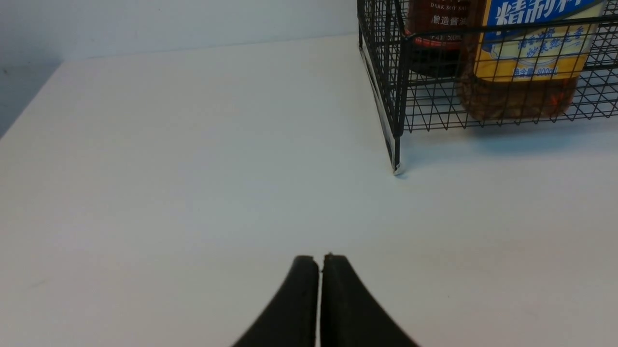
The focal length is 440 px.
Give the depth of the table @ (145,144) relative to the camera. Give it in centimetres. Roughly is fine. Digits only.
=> 41
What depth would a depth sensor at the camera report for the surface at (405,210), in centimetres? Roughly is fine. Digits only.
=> 33
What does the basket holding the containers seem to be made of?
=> It seems to be made of thin metal wire.
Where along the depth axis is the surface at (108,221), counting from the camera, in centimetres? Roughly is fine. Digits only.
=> 34
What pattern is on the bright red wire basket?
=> The wire basket is black, not red, and its sides are a plain grid mesh.
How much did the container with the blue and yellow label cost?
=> Can't tell from the photo.
